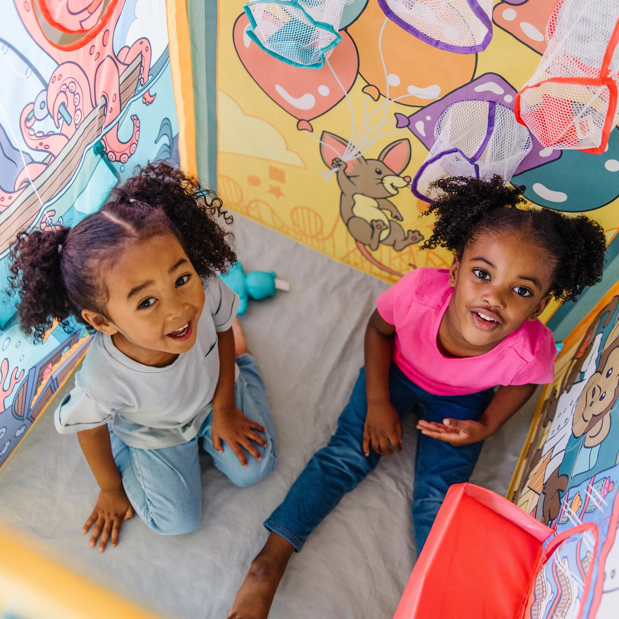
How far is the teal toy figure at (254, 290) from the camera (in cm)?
119.1
